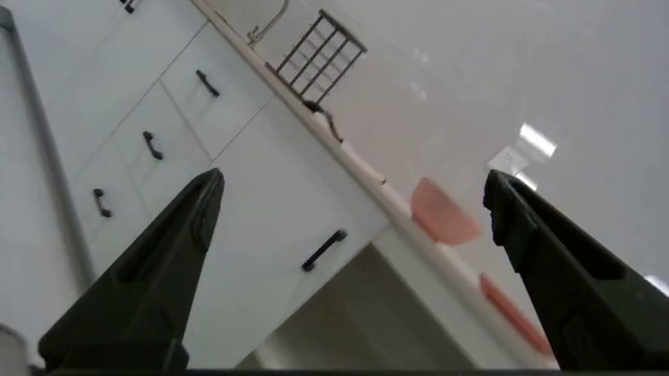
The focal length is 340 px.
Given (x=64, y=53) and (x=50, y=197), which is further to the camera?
(x=64, y=53)

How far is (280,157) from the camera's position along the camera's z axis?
0.722 meters

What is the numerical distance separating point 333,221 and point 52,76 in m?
1.422

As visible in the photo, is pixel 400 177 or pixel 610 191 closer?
pixel 610 191

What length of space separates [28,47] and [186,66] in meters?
1.090

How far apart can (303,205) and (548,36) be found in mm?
1056

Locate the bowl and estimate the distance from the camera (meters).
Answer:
[444,209], 0.573 meters

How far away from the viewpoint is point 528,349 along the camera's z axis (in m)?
0.436

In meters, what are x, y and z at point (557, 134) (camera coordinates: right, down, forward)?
(0.698, -0.168, 1.034)

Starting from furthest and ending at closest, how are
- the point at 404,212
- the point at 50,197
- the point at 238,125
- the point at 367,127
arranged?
1. the point at 367,127
2. the point at 50,197
3. the point at 238,125
4. the point at 404,212

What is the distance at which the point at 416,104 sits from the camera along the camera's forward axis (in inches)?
50.22

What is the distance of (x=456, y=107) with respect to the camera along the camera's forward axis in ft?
3.952

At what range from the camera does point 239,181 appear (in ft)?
2.508

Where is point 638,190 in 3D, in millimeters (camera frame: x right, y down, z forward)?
(838, 5, 912)

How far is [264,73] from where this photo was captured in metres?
0.806

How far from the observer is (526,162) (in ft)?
3.460

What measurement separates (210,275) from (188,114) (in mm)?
455

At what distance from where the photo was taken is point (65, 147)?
1.188 metres
